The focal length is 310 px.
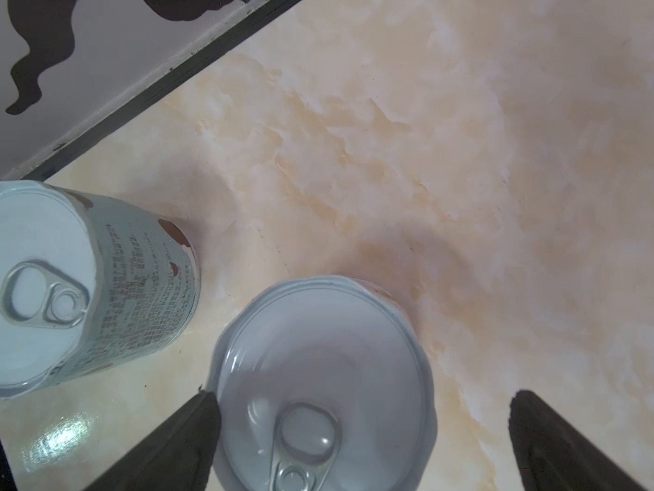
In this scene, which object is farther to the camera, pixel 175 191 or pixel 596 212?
pixel 175 191

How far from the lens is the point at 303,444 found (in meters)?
0.101

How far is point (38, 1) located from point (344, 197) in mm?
204

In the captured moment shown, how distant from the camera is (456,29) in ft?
0.524

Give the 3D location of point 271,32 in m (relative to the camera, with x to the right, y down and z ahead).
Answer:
(-0.032, -0.117, 0.182)

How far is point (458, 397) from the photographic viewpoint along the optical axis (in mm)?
146

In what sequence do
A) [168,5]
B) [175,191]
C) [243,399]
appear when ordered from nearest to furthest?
[243,399] → [175,191] → [168,5]

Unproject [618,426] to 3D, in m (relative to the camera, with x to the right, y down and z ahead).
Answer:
(0.134, 0.078, 0.131)

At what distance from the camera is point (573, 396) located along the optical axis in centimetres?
13.5

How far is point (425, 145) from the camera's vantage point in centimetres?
15.9

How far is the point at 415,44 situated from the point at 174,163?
0.495ft

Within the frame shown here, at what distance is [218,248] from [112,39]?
0.164 m

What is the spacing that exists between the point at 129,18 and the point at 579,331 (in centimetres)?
31.9

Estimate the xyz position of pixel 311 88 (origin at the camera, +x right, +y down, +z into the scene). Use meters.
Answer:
(-0.008, -0.083, 0.175)

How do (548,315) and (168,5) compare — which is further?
(168,5)

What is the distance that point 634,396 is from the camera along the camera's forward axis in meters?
0.130

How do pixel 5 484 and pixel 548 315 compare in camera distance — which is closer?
pixel 548 315

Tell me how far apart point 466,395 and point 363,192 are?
107 millimetres

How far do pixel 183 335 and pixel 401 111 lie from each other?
0.164 m

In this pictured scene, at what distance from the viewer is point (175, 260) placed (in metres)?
0.162

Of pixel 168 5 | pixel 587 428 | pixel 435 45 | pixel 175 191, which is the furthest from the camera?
pixel 168 5

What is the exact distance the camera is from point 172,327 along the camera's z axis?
0.169 meters

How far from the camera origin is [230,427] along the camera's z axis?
0.106m
